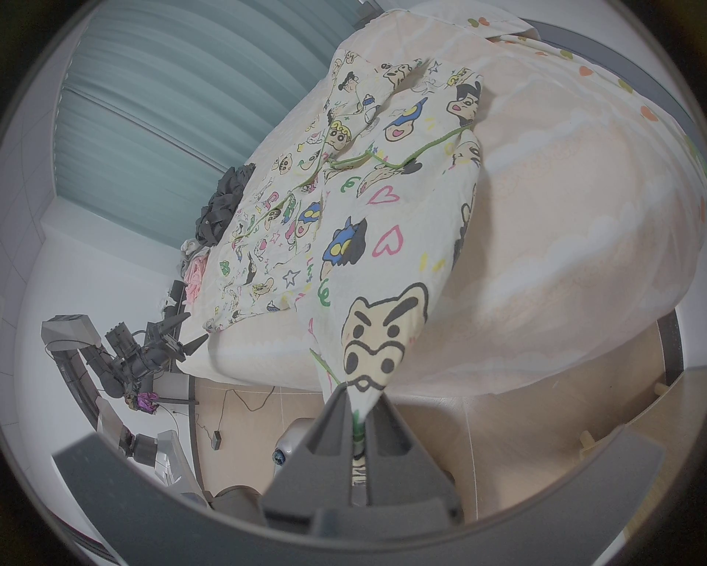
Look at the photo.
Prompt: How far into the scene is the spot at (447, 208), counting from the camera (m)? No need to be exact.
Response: 0.08 meters

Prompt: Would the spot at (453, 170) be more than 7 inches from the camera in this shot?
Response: no

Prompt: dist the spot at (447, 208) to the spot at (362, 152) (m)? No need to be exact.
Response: 0.17 meters

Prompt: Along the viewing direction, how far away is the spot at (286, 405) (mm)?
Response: 793 millimeters

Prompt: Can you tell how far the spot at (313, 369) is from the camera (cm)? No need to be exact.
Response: 19 centimeters

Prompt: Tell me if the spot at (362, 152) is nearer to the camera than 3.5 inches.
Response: no

